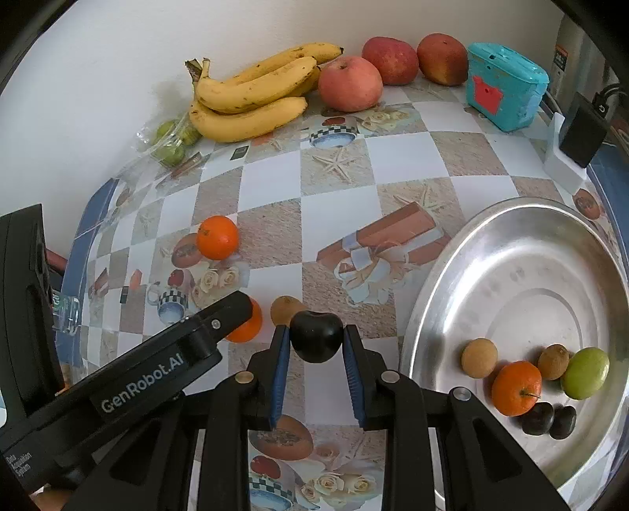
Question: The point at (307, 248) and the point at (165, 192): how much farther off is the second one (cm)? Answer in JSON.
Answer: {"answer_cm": 9}

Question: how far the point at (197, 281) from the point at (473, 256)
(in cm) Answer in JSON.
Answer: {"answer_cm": 24}

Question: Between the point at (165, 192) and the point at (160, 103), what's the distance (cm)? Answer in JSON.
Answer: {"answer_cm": 21}

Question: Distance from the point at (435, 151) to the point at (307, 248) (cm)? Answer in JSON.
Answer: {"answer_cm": 15}

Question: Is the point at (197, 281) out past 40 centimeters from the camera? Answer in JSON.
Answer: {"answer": false}

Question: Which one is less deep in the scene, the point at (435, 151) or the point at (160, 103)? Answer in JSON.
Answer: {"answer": "point at (435, 151)"}

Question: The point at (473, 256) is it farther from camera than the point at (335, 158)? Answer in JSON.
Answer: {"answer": false}

